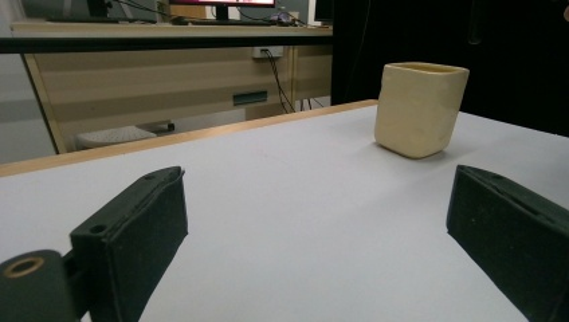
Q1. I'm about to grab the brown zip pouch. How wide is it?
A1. can't see any brown zip pouch

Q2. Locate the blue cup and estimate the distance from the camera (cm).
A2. not found

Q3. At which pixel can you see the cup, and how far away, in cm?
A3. (420, 106), 34.2 centimetres

